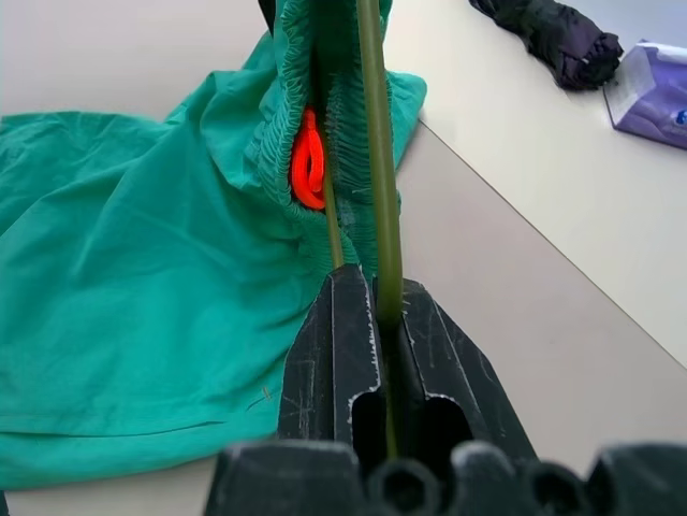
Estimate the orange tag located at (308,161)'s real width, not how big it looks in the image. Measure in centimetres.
1.0cm
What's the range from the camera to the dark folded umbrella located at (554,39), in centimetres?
49.9cm
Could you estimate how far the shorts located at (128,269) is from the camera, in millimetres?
247mm
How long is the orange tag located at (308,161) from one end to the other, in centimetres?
3.1cm
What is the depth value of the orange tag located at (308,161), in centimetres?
13.6cm
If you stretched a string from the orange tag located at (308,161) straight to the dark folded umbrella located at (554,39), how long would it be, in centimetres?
50.0cm
